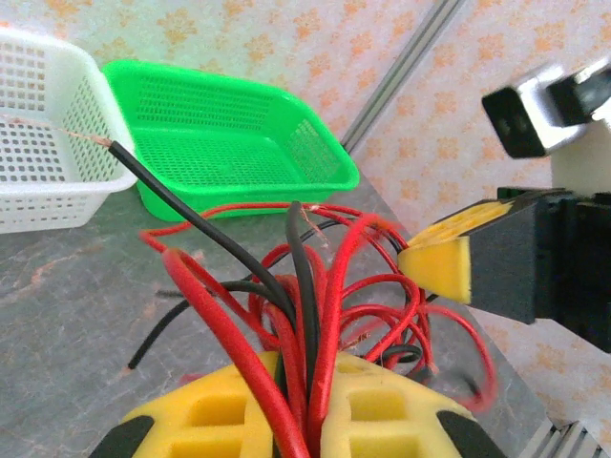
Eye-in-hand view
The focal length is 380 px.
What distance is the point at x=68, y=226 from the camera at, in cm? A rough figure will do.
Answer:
approx. 42 cm
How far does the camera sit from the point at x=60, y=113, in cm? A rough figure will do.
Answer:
approx. 50 cm
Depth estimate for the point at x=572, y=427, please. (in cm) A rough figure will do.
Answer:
approx. 64 cm
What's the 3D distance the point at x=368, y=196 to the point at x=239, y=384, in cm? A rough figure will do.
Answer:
approx. 77 cm
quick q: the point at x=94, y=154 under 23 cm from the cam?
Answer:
no
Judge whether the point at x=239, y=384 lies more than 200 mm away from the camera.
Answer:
no
